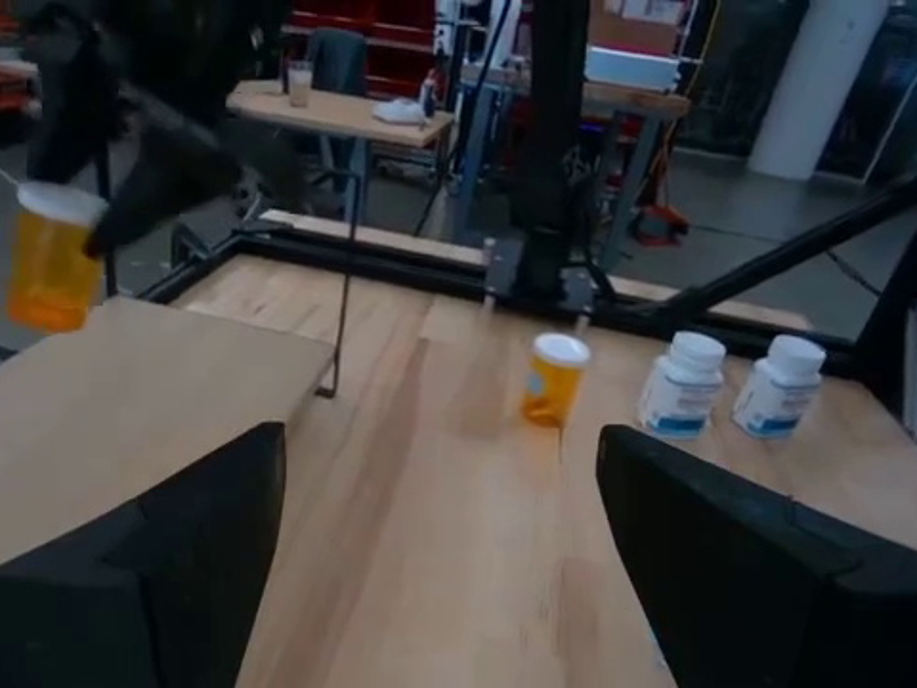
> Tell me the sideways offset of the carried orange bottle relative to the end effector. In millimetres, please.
For the carried orange bottle: 179 millimeters left.
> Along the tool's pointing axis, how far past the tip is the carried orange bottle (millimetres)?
Roughly 199 millimeters.
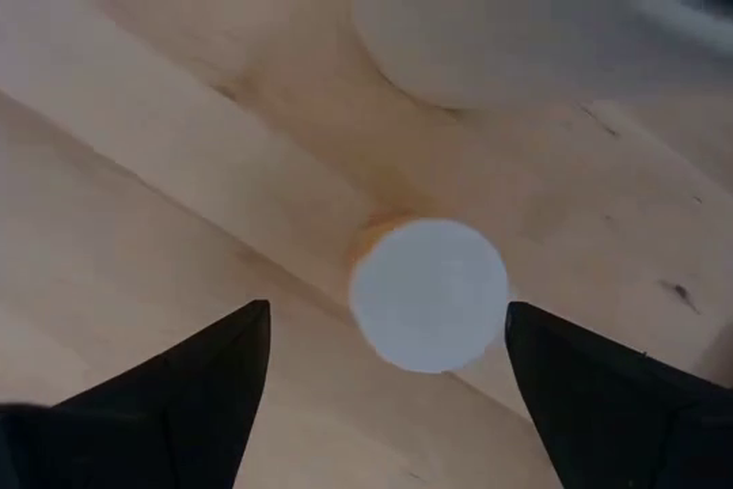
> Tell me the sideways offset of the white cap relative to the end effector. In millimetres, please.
For the white cap: 11 millimeters right.
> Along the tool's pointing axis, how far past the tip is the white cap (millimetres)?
Roughly 21 millimeters.
